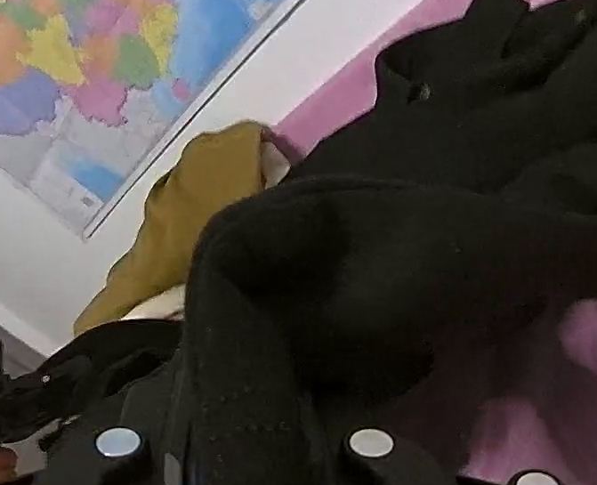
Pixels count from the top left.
[INFO] the surface at 281,44 z-depth: 648 mm
[INFO] camera-nearest of the surface at 133,452 and the surface at 260,30: The surface at 133,452
[INFO] real distance the surface at 281,44 to the surface at 133,452: 635 mm
